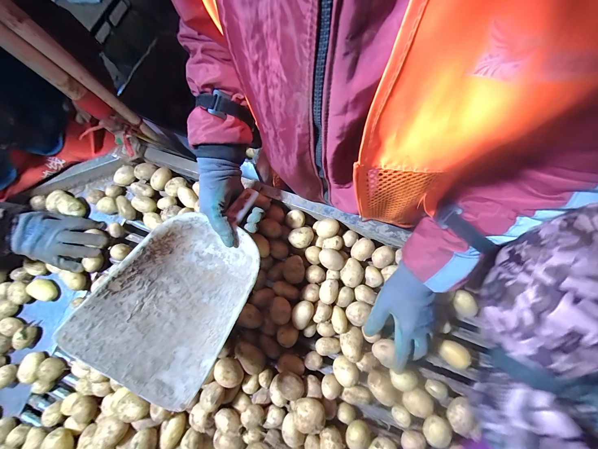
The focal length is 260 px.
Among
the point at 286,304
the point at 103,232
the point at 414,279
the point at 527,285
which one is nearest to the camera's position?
the point at 527,285

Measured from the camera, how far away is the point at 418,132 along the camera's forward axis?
196mm

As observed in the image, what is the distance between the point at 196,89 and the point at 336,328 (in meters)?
0.452

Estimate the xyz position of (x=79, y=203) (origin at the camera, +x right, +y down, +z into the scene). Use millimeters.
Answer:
(-499, -49, 583)

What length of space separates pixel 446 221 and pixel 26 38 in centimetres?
65.5

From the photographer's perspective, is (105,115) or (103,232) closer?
(105,115)

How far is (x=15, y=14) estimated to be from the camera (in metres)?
0.357

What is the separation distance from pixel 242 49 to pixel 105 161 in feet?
1.762

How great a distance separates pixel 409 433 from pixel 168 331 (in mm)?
428

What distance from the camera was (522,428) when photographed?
0.833ft

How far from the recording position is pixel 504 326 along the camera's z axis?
28.3 cm

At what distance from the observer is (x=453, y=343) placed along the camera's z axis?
44.9 cm

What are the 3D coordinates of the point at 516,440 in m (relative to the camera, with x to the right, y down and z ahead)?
(0.218, 0.217, 0.258)

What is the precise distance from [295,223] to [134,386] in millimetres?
340

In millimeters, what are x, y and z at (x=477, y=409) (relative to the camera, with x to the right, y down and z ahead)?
(208, 215, 299)

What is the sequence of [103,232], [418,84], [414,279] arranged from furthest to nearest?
[103,232] > [414,279] > [418,84]

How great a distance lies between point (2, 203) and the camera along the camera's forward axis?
1.771ft

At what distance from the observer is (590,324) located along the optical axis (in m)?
0.238

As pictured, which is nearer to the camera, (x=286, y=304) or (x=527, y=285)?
(x=527, y=285)

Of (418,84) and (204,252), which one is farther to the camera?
(204,252)

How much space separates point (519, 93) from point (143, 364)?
443 millimetres

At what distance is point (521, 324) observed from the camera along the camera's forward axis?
265 millimetres

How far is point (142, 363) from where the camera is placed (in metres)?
0.322
